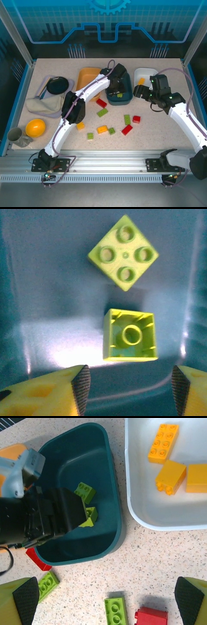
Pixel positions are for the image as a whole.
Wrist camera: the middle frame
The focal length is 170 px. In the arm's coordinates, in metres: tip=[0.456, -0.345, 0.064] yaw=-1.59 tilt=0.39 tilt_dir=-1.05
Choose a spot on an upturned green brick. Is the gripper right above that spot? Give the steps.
Upturned green brick: at (130, 334)
Spot straight below the gripper: (119, 354)
Offset right in the image ≈ 0.010 m
Offset up in the image ≈ 0.010 m
Image right, in the arm's axes = (cos(yaw), sin(yaw)) = (cos(-1.59), sin(-1.59)) = (-0.019, -1.000)
Image up, in the arm's axes = (-sin(yaw), cos(yaw)) = (1.000, -0.019)
Move = offset right * image right + offset up * image up = 0.010 * (-0.019, -1.000) + 0.010 * (1.000, -0.019) = (0.010, -0.010) m
Goal = tip + move = (0.456, -0.345) + (0.010, -0.010) = (0.466, -0.355) m
Length of the move = sqrt(0.010^2 + (-0.010)^2) = 0.014 m
Lined up (within 0.02 m)? 0.014 < 0.02, so yes
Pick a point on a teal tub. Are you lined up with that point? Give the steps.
Teal tub: at (42, 295)
Spot straight below the gripper: (119, 354)
Offset right in the image ≈ -0.046 m
Offset up in the image ≈ 0.039 m
Image right, in the arm's axes = (cos(yaw), sin(yaw)) = (cos(-1.59), sin(-1.59)) = (-0.019, -1.000)
Image up, in the arm's axes = (-sin(yaw), cos(yaw)) = (1.000, -0.019)
Move = offset right * image right + offset up * image up = -0.046 * (-0.019, -1.000) + 0.039 * (1.000, -0.019) = (0.040, 0.045) m
Goal = tip + move = (0.456, -0.345) + (0.040, 0.045) = (0.496, -0.300) m
Length of the move = sqrt(0.040^2 + 0.045^2) = 0.060 m
Lined up (within 0.02 m)? 0.060 >= 0.02, so no
